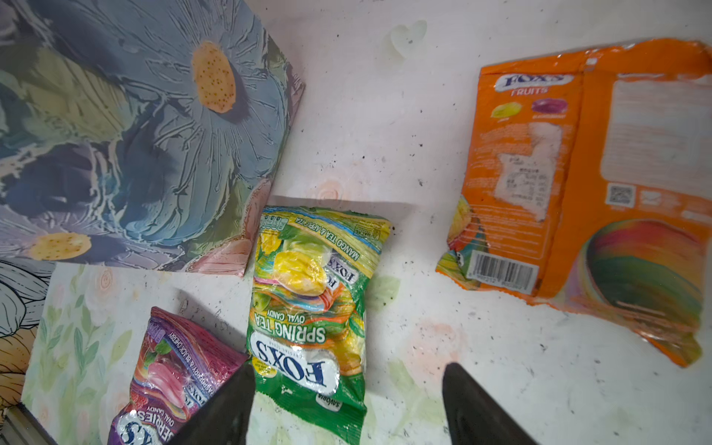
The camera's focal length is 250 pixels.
In the photo, do the fingertips sit to the right or to the left of the green packet @ (320, 247)?
Right
Is the end effector's horizontal position to the left of the orange-red packet @ (582, 221)? Reply YES or NO.
YES
Say the robot moves its gripper 3 centimeters forward in the direction it's pointing. Would the fingertips end up short of where they'd be level with the orange-red packet @ (582, 221)? Reply YES or NO.
YES
